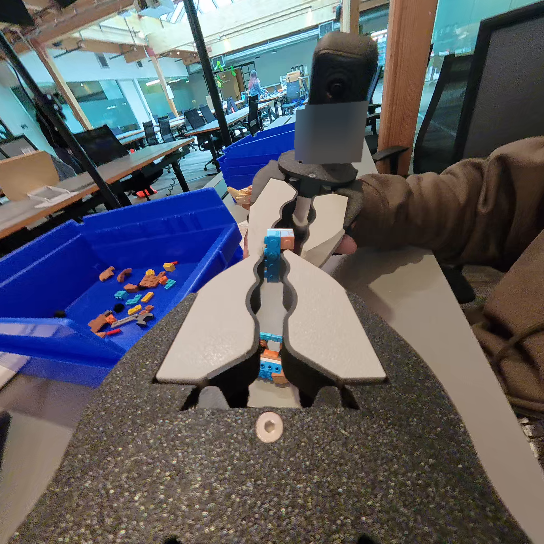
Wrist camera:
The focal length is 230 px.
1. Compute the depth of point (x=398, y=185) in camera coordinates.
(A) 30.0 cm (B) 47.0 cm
(A) 30.0 cm
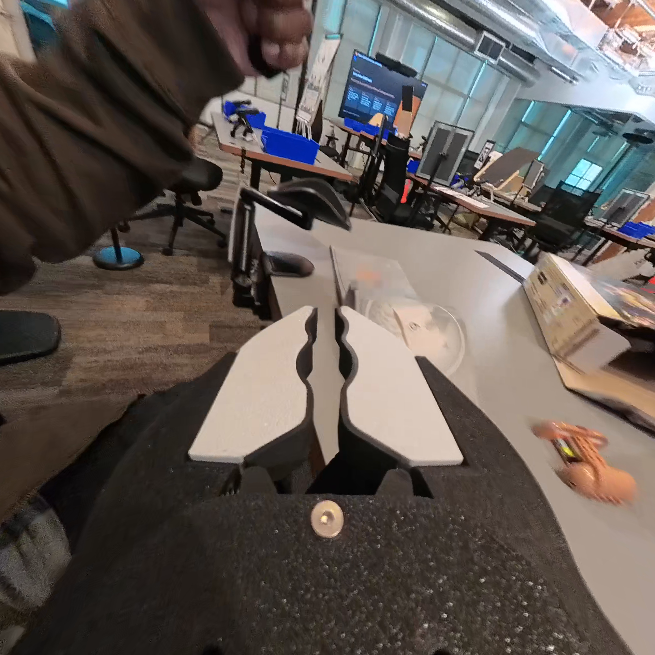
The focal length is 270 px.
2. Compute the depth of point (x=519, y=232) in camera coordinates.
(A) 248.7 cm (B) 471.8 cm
(B) 471.8 cm
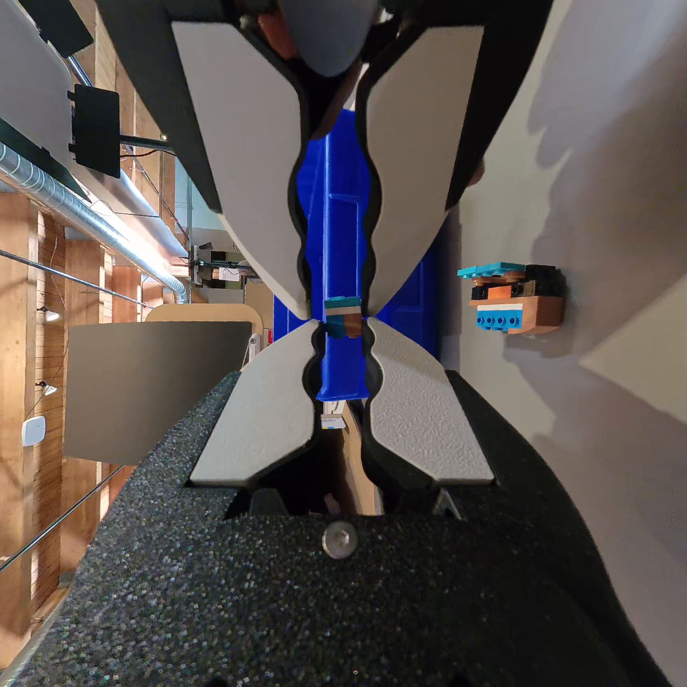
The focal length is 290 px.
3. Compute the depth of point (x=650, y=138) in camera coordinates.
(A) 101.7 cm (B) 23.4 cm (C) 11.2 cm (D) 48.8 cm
(C) 11.2 cm
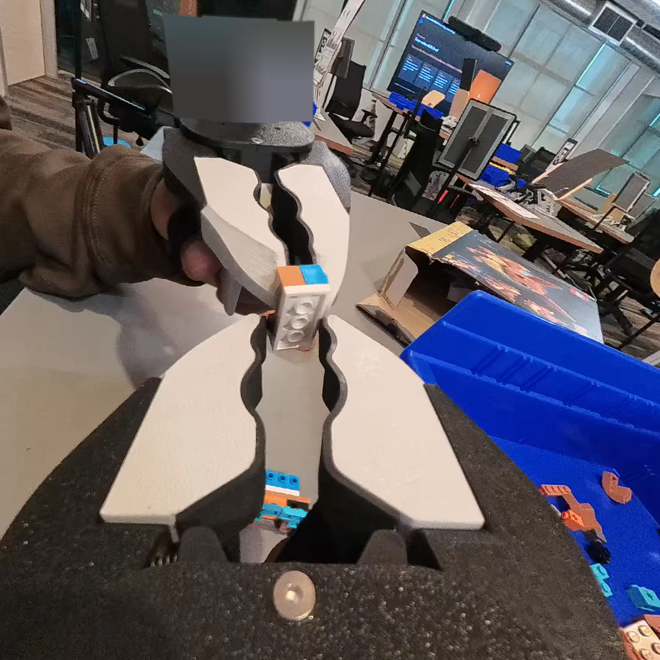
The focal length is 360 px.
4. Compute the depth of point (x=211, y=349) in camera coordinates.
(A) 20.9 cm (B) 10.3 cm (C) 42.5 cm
(B) 10.3 cm
